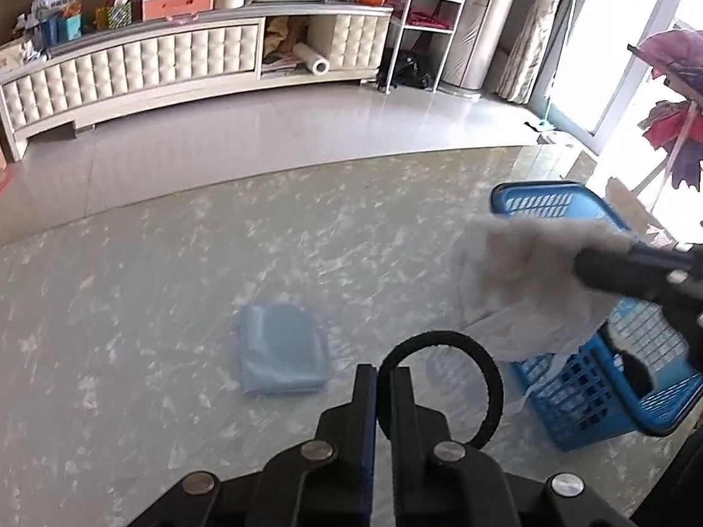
Edge to edge, the folded light blue cloth spans 80 mm.
Measured from the camera, the farther of the folded light blue cloth and the white cabinet is the white cabinet.
Of the two, the marble table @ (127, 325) and the blue basket, the one nearest the camera is the blue basket.
The blue basket @ (593, 388) and the folded light blue cloth @ (283, 350) are 261 mm apart.
